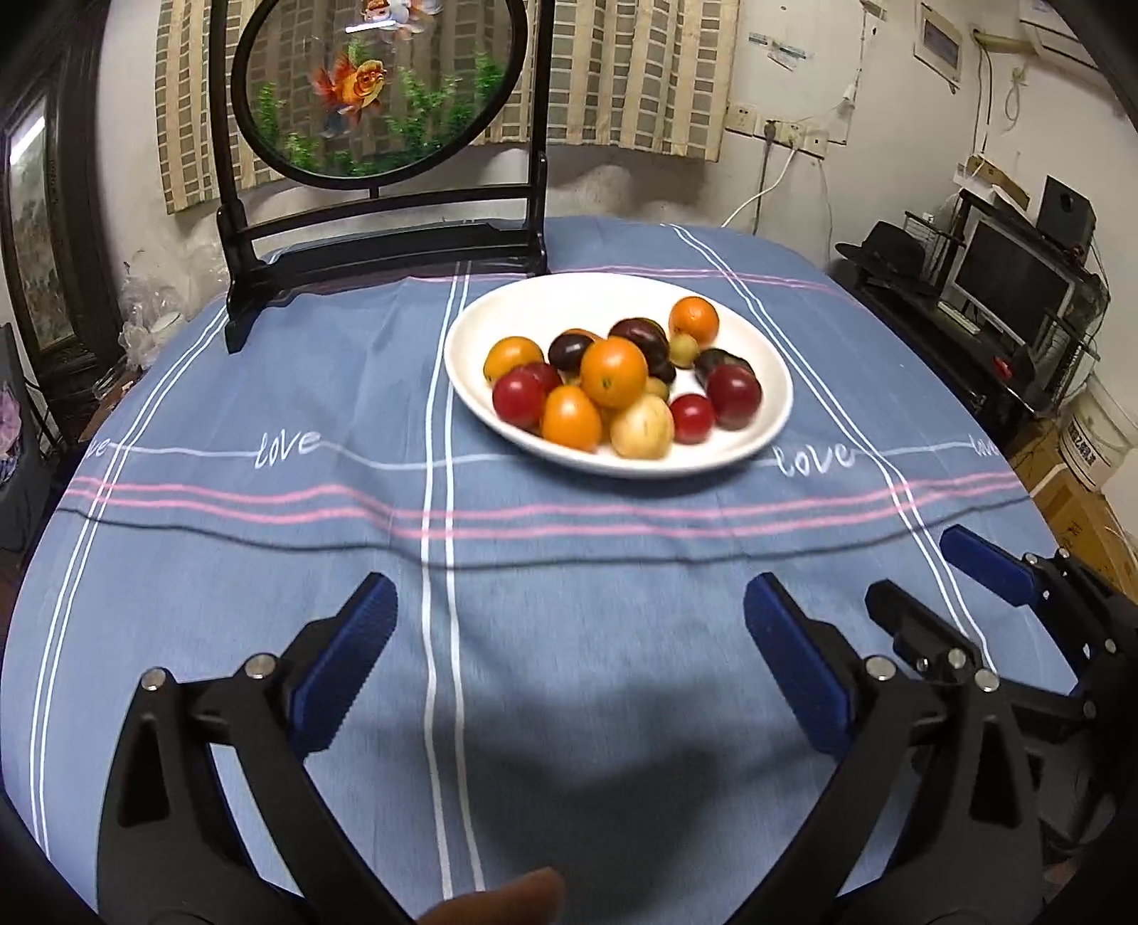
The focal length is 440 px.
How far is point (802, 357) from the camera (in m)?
0.365
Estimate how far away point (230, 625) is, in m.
0.167
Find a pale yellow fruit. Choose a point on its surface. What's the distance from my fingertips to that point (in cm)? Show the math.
Where the fingertips would meet: pixel (567, 565), depth ≈ 13.1 cm
Pale yellow fruit: pixel (642, 427), depth ≈ 24.0 cm
Forward = object depth - fingertip depth = 24.0 - 13.1 = 10.9 cm
Right of the fingertips ≈ 4.2 cm
Down from the fingertips ≈ -4.8 cm
Straight-line distance = √(forward² + right² + down²) = √(10.9² + 4.2² + (-4.8)²) = 12.6 cm
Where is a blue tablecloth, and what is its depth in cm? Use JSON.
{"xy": [285, 556], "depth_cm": 20.3}
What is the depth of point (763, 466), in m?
0.274
